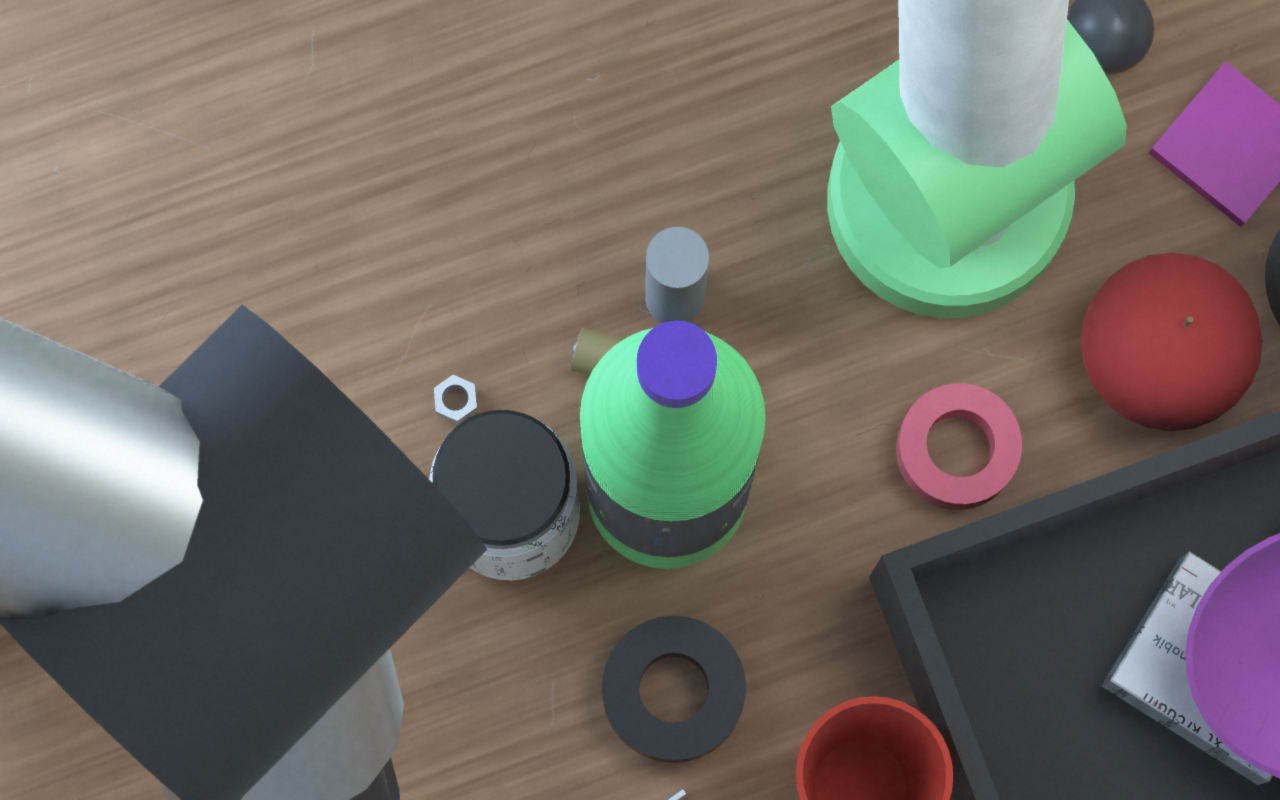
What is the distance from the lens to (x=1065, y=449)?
1410 millimetres

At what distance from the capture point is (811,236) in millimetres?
1429

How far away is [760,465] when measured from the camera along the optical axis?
4.619ft

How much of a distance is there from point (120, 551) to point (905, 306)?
696 mm

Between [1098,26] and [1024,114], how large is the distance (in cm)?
20.6

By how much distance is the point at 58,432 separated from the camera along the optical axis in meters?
0.761

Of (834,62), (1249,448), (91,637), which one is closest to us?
(91,637)

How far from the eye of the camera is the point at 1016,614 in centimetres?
139.2

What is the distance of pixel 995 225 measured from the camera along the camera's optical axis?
128.2 cm

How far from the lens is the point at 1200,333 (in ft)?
4.406

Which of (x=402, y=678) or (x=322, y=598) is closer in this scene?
(x=322, y=598)

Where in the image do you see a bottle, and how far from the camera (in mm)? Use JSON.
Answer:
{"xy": [670, 444], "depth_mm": 1177}

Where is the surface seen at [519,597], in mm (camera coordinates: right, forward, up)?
(-56, 1396, -92)

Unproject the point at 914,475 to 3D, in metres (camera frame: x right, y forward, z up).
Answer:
(0.128, 1.388, -0.035)

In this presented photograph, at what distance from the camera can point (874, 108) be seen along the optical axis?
126.5 cm

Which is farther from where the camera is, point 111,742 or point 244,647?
point 111,742

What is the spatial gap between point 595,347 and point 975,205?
218mm

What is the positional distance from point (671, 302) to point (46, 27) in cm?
34.0
